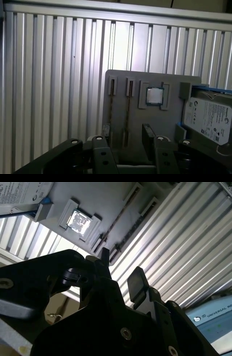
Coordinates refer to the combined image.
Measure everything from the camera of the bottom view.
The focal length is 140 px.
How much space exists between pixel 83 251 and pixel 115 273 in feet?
0.28

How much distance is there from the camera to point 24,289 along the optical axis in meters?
0.07

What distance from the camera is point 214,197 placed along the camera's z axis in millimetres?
255

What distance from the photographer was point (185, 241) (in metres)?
0.29

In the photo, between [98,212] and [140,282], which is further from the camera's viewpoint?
[98,212]

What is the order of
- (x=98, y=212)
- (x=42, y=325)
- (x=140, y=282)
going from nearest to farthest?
(x=42, y=325) → (x=140, y=282) → (x=98, y=212)

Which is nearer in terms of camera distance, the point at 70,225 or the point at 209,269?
the point at 70,225

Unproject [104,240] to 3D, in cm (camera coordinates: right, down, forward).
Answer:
(-2.2, -5.4, 27.7)

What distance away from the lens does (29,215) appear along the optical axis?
229mm

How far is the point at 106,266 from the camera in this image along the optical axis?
0.12 meters

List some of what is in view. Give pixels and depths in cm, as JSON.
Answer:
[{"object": "processor chip", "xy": [78, 220], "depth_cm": 25.7}, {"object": "ram", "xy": [118, 216], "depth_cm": 26.2}, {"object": "holder", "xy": [108, 197], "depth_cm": 24.8}]

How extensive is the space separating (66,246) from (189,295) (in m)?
0.32

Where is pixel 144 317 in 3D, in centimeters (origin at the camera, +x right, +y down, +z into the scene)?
(1.7, 2.9, 8.6)

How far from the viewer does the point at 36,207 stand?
23.4cm

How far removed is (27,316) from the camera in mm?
62

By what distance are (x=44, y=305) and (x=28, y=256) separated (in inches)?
11.79

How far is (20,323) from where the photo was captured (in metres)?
0.06

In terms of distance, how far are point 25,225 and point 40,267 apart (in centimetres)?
25.6
